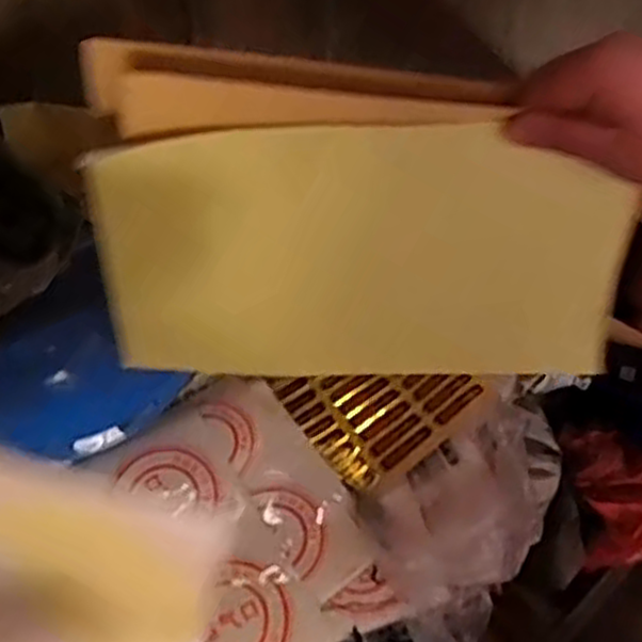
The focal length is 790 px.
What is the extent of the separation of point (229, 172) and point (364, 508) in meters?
0.330

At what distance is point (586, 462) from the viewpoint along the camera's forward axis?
1495mm

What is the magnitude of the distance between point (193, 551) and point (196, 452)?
8.6cm

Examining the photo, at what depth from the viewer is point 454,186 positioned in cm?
53.2

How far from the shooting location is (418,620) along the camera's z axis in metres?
0.670

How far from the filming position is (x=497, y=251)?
22.04 inches

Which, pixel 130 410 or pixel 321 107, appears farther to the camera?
pixel 130 410

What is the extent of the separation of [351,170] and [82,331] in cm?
27.4

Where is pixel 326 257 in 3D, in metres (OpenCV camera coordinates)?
(0.005, -0.047, 0.573)

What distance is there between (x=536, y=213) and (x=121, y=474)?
0.424 meters

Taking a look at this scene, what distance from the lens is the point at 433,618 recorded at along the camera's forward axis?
2.190ft

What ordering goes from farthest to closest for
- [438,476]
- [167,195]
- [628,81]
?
[438,476] → [167,195] → [628,81]

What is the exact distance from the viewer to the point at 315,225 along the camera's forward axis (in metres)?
0.560

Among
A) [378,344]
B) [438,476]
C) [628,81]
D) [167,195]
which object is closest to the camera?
[628,81]

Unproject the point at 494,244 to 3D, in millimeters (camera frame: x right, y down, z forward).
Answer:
(123, -55, 557)

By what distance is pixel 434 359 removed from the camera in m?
0.606

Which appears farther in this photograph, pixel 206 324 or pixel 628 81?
pixel 206 324

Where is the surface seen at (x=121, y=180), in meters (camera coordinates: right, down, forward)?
(-0.135, -0.096, 0.533)

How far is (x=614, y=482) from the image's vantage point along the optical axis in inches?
58.08

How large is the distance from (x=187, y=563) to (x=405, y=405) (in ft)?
0.768

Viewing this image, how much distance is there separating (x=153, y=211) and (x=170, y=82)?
115 millimetres

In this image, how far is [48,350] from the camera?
0.658 meters

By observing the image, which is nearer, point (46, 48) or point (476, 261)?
point (476, 261)
